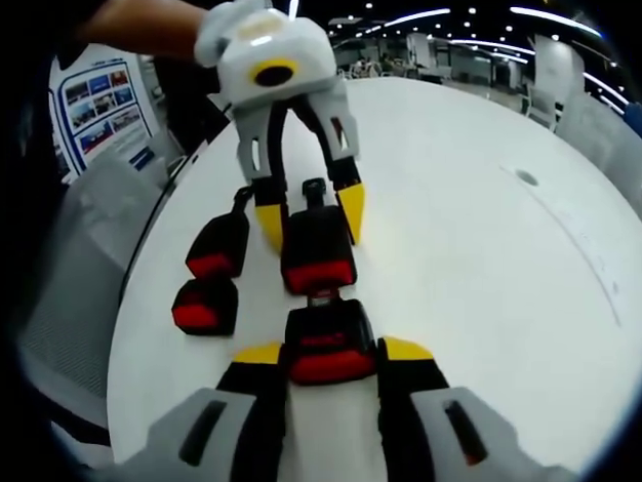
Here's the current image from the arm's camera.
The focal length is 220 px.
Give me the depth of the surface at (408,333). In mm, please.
121
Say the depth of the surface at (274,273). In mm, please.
177
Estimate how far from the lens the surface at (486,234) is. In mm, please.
157
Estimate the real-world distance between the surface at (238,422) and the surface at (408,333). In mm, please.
112
